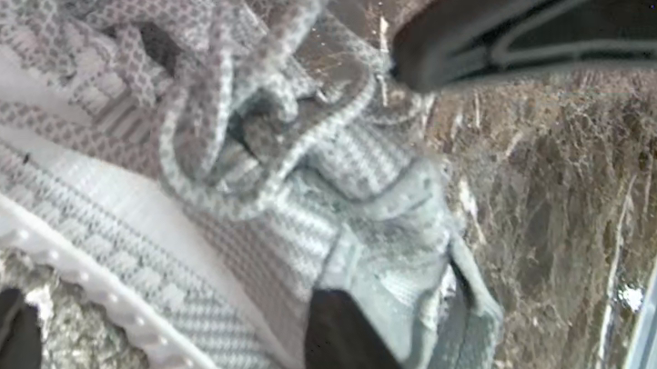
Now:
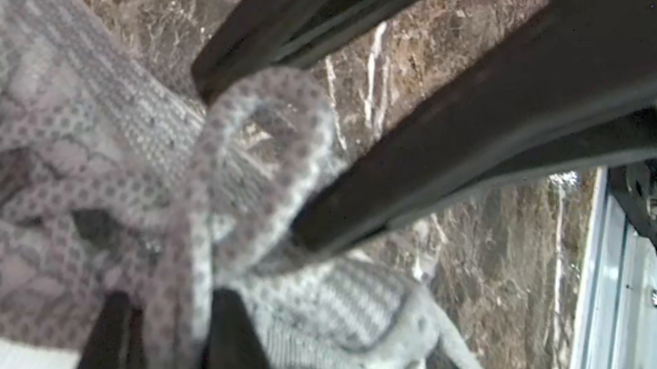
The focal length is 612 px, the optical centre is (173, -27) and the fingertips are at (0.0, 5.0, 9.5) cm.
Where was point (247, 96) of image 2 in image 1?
out of view
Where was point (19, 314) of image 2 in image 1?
[88, 108]
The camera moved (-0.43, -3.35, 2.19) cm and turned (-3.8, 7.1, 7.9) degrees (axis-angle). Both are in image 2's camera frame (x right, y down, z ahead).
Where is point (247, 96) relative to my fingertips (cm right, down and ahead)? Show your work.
Same point in image 1: out of view, so can't triangulate
Depth ≈ 9.6 cm
Right of the camera = (x − centre x) × depth / focal length = (247 − 173) × 9.6 / 612 = 1.2 cm
Down from the camera = (y − centre y) × depth / focal length = (96 − (-27)) × 9.6 / 612 = 1.9 cm
From the fingertips = (right, down, depth) − fingertips = (1.2, 1.9, 9.6) − (0.0, 5.0, 9.5) = (1.2, -3.1, 0.1) cm
Would the fingertips close on that exact spot? no
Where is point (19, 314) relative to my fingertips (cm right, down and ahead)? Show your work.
Same point in image 1: (88, 108)
Lens distortion: small
With the camera's turn undone = (88, 108) rotated by (3.8, -7.1, -7.9) degrees = (28, 84)
Shift in y = 84 − 314 = -230 px
Pixels from centre = 84 − (-27) = 111 px
Depth = (focal length × move down − pixels from centre × move ahead) / shift = (612 × (-3.35) − 111 × 2.19) / (-230) = (-2050.2 − 243.09) / (-230) = -2293.29 / (-230) = 10.0 cm
Right of the camera ≈ -2.5 cm
Down from the camera ≈ 5.2 cm
From the fingertips = (right, down, depth) − fingertips = (-2.5, 5.2, 10.0) − (0.0, 5.0, 9.5) = (-2.5, 0.2, 0.5) cm
Would the fingertips close on that exact spot? maybe
